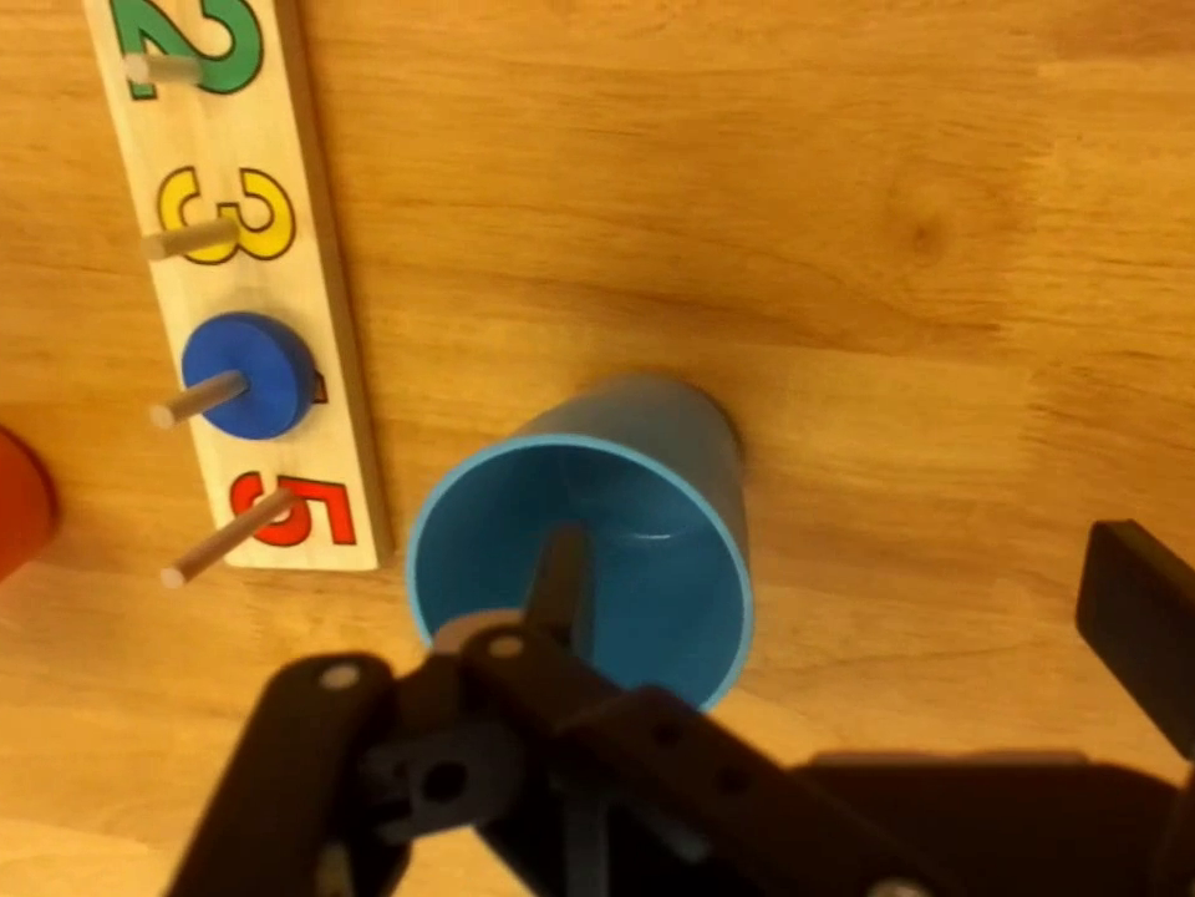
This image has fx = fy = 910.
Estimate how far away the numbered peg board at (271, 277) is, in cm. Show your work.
Real size ≈ 5.7 cm
Endpoints: (157, 298), (341, 265)
Size in the image = √((341 - 157)² + (298 - 265)²) = 187 px
Depth = focal length · real size / size in the image = 910 · 5.7 / 187 = 27.7 cm
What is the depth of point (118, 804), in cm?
36.6
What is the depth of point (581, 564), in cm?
13.9
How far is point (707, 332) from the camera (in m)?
0.255
